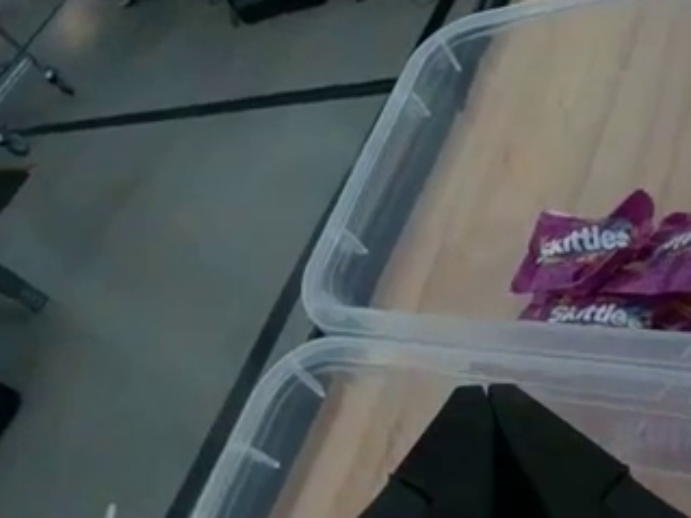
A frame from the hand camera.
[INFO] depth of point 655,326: 0.34 meters.
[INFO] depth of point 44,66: 3.75 meters.
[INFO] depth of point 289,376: 0.28 meters.
